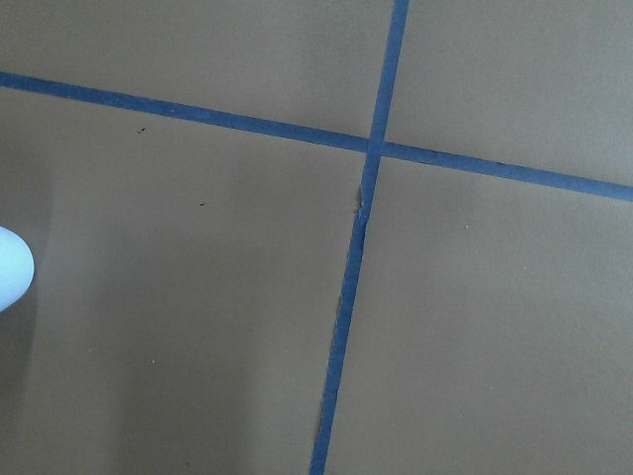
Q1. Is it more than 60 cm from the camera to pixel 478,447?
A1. No

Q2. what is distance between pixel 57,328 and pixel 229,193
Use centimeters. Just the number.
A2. 14.8

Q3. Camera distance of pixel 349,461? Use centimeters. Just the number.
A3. 31.5

